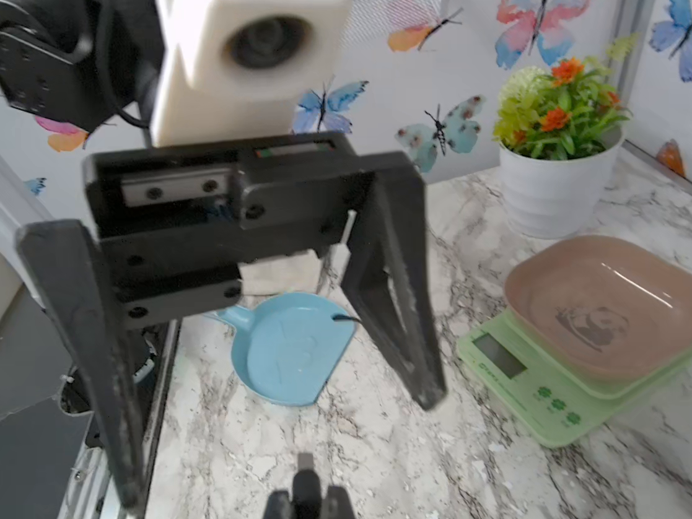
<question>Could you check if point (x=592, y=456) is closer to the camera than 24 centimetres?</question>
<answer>no</answer>
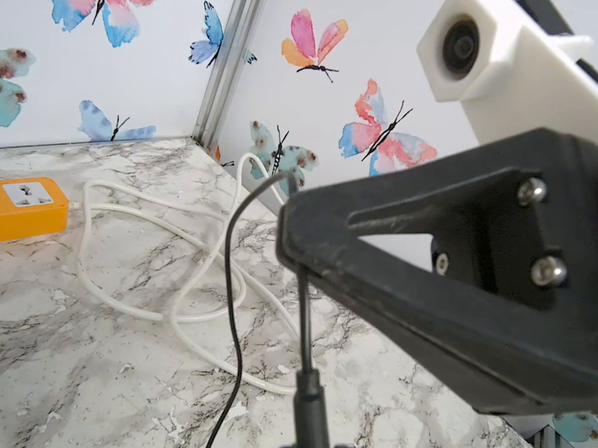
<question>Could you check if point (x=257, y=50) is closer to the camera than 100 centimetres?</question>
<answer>yes</answer>
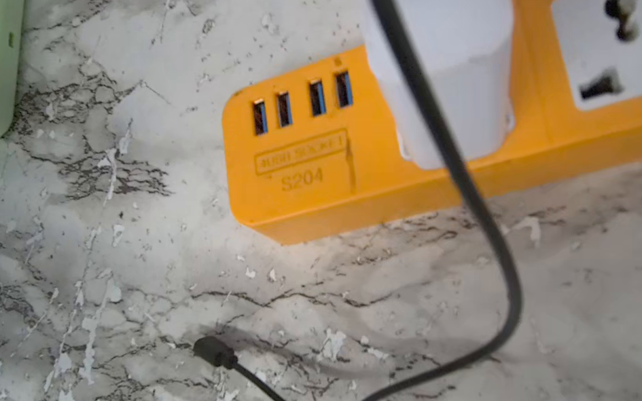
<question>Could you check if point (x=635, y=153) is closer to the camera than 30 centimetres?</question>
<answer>yes</answer>
